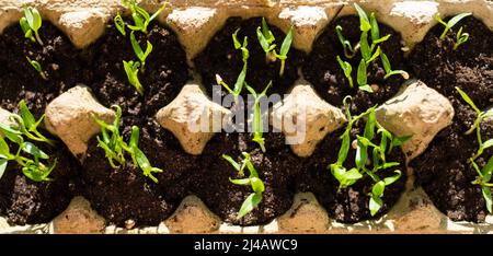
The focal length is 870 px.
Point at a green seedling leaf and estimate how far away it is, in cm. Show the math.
Position in the image: (140, 50)
Opposite edges: (132, 32), (145, 64)
Apparent size = sqrt((145 - 132)^2 + (64 - 32)^2) = 35 px
Real size ≈ 1.4 cm
Depth = focal length * real size / apparent size = 870 * 1.4 / 35 = 34.8 cm
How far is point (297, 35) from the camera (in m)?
0.357
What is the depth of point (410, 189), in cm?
35.5
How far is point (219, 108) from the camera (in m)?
0.351
